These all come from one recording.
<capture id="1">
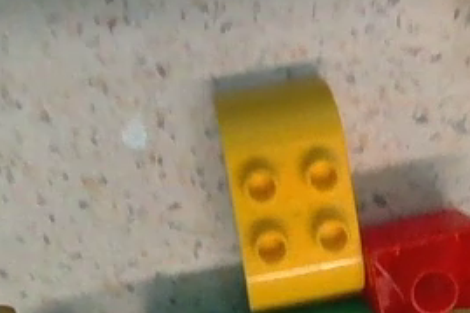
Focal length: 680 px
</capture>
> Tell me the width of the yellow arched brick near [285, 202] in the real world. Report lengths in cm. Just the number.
3.1
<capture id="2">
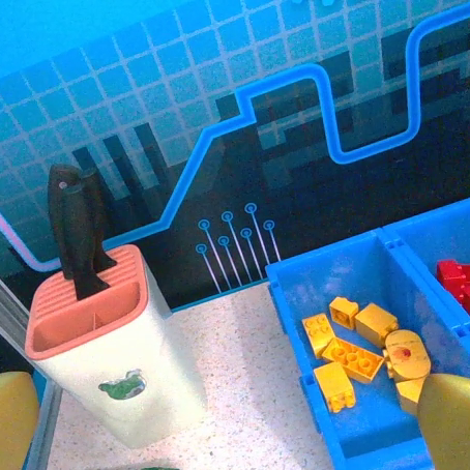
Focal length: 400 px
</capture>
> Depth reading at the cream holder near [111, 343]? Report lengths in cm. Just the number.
38.5
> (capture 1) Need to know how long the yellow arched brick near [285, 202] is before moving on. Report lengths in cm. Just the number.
5.9
